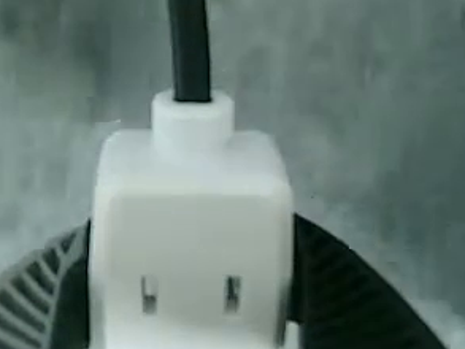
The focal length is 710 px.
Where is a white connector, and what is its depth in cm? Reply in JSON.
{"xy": [191, 229], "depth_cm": 10.5}
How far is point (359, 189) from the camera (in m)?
0.195
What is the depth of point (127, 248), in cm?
10.6
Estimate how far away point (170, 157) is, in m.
0.111
